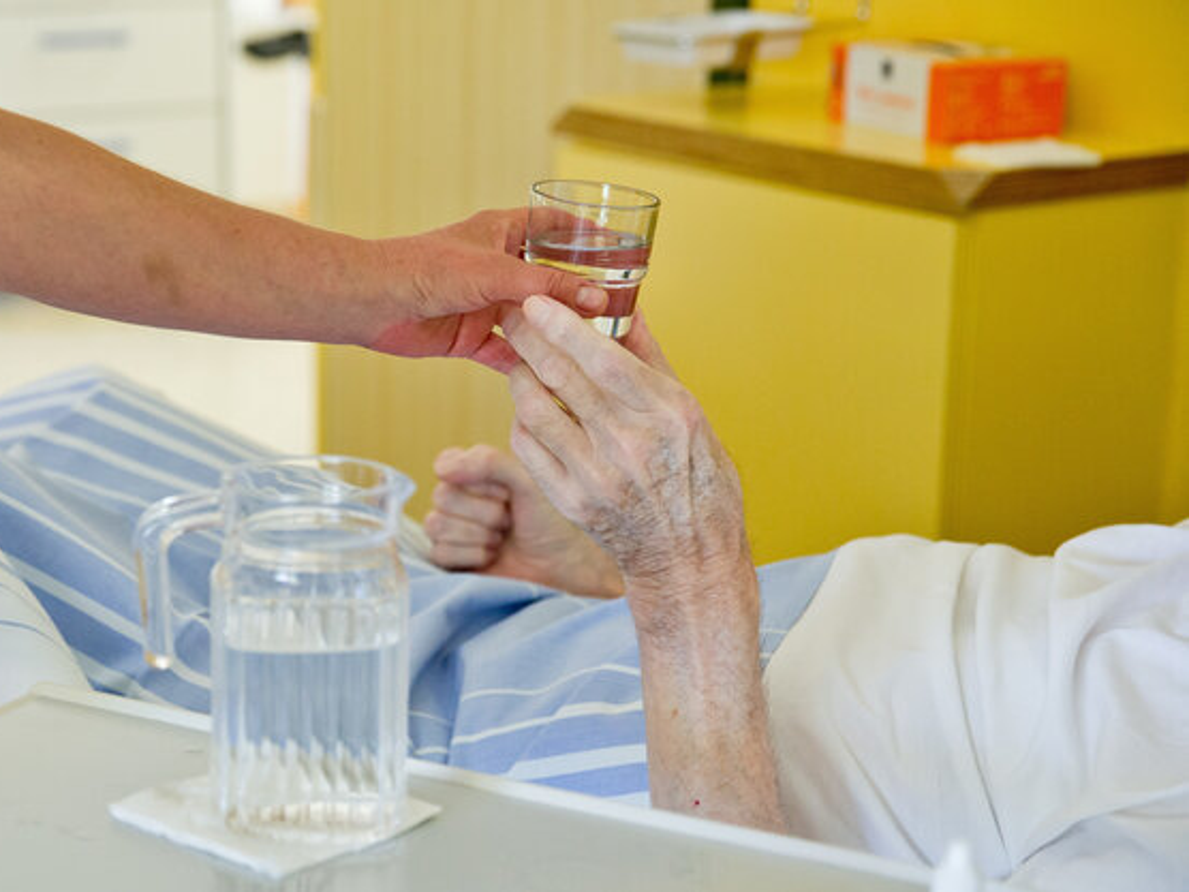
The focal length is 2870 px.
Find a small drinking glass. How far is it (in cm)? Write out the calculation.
Pixel: (595, 240)
Edges: (552, 180), (636, 304)
Span in the image = sqrt((636 - 552)^2 + (304 - 180)^2) = 150 px
Real span: about 9.5 cm
Distance from the camera = focal length * real span / span in the image = 2870 * 9.5 / 150 = 181.8 cm
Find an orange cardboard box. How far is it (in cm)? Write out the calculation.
Pixel: (946, 90)
Edges: (830, 80), (1063, 101)
Span in the image = sqrt((1063 - 830)^2 + (101 - 80)^2) = 234 px
Real span: about 23.5 cm
Distance from the camera = focal length * real span / span in the image = 2870 * 23.5 / 234 = 288.2 cm
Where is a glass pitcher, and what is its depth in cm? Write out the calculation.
Pixel: (298, 640)
Edges: (276, 460), (323, 837)
Span in the image = sqrt((323 - 276)^2 + (837 - 460)^2) = 380 px
Real span: about 18.5 cm
Distance from the camera = focal length * real span / span in the image = 2870 * 18.5 / 380 = 139.7 cm
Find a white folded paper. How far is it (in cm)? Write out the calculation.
Pixel: (232, 846)
Edges: (112, 811), (437, 811)
Span in the image = 437 - 112 = 325 px
Real span: about 16.1 cm
Distance from the camera = focal length * real span / span in the image = 2870 * 16.1 / 325 = 142.2 cm
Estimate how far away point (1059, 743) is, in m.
1.791
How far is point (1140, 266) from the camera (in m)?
2.787
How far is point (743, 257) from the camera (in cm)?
293.0
